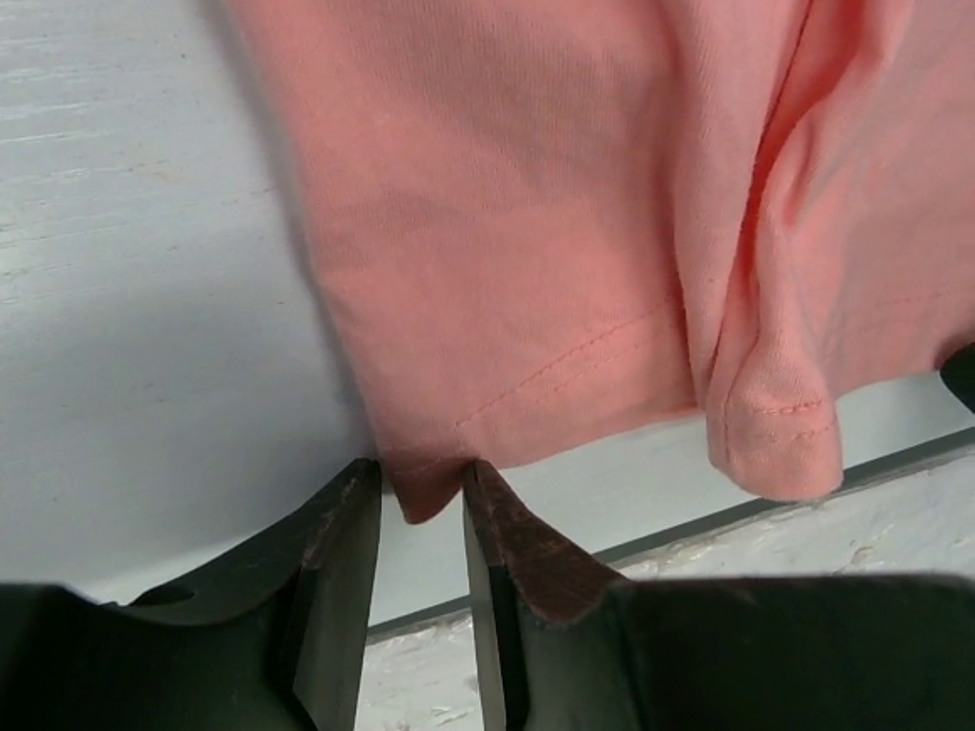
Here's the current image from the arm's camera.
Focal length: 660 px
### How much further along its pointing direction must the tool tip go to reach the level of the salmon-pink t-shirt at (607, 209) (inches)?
1 in

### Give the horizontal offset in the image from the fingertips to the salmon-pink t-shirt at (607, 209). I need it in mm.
right: 38 mm

